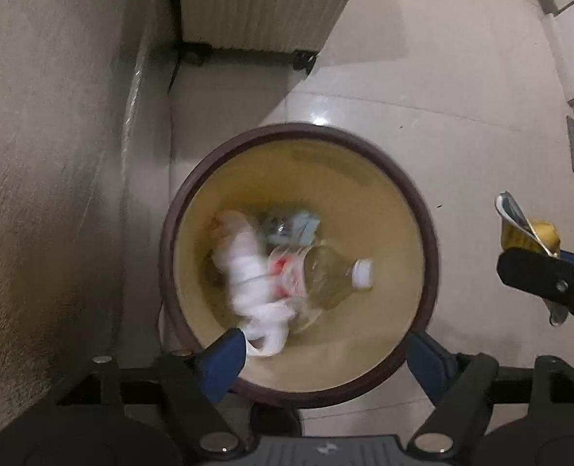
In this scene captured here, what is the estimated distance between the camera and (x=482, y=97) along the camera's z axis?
97.2 centimetres

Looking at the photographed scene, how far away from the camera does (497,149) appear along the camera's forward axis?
95.2cm

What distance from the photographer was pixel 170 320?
268 millimetres

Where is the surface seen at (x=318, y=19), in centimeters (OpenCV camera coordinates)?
(5.4, -45.2, 67.1)

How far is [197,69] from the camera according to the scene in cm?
80.8

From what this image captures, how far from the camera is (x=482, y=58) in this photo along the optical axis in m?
1.001

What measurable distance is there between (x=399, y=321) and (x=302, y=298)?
122 mm

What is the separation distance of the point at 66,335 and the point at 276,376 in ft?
0.620

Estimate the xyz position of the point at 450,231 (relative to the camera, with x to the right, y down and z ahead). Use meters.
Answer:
(0.425, -0.008, 0.881)

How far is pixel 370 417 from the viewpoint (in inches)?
30.40

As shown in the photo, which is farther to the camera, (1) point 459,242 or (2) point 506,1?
(2) point 506,1

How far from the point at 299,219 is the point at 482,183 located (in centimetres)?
70.6

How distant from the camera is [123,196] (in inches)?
16.56

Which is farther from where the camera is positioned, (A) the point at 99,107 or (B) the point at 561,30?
(B) the point at 561,30

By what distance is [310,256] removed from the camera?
0.418m

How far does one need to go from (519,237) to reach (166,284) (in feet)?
0.790

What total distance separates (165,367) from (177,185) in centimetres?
72.0

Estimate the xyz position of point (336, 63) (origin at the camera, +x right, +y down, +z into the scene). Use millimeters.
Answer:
(120, -451, 882)

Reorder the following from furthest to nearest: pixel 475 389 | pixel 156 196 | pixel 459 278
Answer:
pixel 459 278 > pixel 156 196 > pixel 475 389

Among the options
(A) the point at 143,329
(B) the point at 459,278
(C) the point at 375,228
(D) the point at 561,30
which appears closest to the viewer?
(C) the point at 375,228

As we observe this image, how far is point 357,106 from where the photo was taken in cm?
87.6

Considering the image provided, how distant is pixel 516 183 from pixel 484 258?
287 mm
